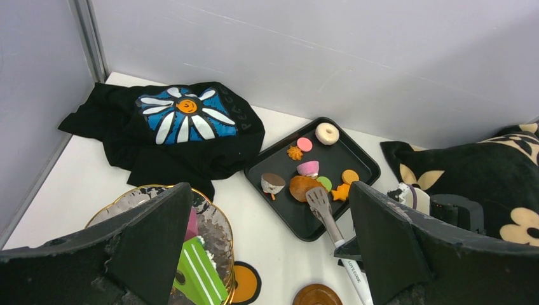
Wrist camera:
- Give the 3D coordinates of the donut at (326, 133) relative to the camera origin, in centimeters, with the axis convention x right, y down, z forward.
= (14.6, -5.7, 76.5)
